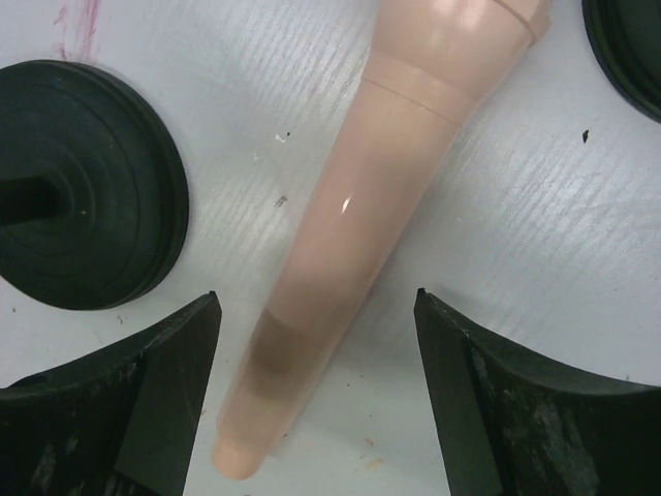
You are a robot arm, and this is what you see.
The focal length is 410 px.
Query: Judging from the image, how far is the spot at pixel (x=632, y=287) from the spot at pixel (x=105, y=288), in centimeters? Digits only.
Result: 21.8
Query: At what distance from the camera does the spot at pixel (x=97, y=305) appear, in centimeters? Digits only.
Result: 18.7
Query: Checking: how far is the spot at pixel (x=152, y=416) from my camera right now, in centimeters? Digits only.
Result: 9.3
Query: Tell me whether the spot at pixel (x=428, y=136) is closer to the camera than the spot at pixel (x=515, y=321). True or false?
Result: true
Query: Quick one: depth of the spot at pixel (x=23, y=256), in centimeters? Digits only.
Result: 18.4
